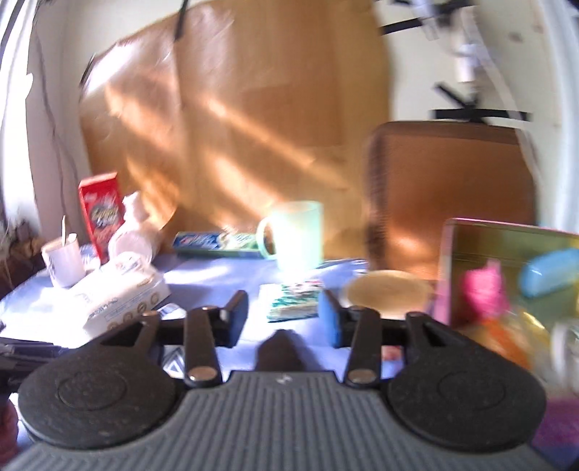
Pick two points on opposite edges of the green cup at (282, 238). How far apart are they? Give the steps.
Real span ≈ 10.3 cm
Opposite edges: (256, 238), (322, 238)
Span in pixels = 322 - 256 = 66 px
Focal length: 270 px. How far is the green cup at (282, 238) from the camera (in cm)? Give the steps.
Distance from the camera = focal length × real span / span in pixels = 270 × 10.3 / 66 = 42.1 cm
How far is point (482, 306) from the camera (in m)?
0.20
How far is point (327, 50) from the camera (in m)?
0.38
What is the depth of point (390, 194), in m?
0.42
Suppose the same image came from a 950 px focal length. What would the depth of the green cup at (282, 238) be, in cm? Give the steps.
Distance from the camera = focal length × real span / span in pixels = 950 × 10.3 / 66 = 148.3 cm
